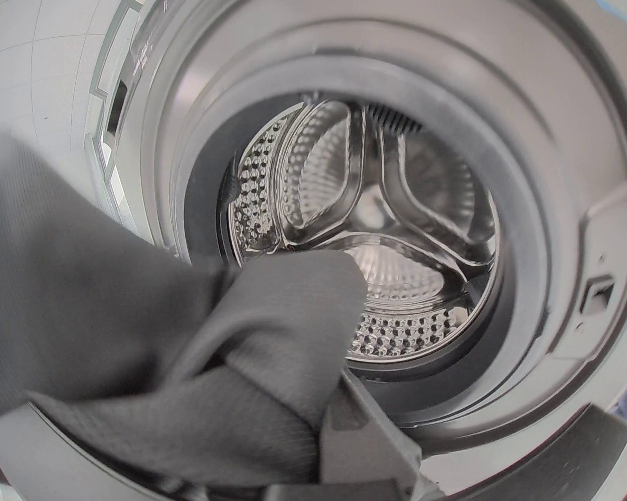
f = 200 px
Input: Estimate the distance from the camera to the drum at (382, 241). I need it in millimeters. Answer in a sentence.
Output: The camera is 398 mm from the drum at (382, 241).
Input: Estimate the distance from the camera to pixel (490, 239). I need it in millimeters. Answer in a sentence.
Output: The camera is 288 mm from pixel (490, 239).
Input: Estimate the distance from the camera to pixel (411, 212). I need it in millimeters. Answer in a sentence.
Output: The camera is 344 mm from pixel (411, 212).
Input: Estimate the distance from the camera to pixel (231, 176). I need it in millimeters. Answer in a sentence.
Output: The camera is 201 mm from pixel (231, 176).
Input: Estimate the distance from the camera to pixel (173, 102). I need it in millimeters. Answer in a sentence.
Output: The camera is 124 mm from pixel (173, 102).
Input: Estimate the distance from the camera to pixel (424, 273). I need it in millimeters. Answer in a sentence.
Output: The camera is 378 mm from pixel (424, 273).
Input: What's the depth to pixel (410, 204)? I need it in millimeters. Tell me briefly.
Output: Maybe 339 mm.
